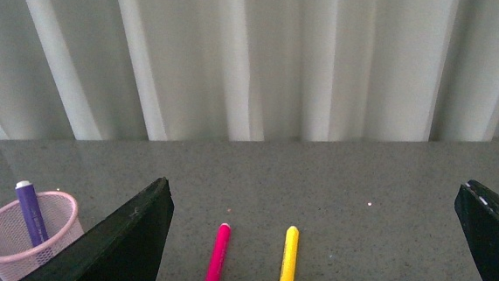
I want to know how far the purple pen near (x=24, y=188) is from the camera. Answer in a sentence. The purple pen near (x=24, y=188) lies at roughly 13.9 in from the camera.
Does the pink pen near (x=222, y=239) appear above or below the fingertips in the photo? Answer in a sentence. In the photo, the pink pen near (x=222, y=239) is below the fingertips.
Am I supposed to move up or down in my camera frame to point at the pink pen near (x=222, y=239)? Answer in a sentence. Going by the hand-eye camera, the hand must shift toward the pink pen near (x=222, y=239) down.
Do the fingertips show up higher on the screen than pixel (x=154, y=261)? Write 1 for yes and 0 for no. 1.
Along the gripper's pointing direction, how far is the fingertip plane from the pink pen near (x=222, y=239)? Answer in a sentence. The fingertips would draw even with the pink pen near (x=222, y=239) after a forward move of 8.7 in.
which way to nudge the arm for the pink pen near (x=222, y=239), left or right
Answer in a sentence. Measured against the claw, the pink pen near (x=222, y=239) lies left.
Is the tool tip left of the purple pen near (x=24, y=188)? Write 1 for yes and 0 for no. 0
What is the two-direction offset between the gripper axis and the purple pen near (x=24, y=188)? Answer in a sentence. The alignment correction needed for the purple pen near (x=24, y=188) in the gripper frame is 10.7 in left and 6.9 in down.
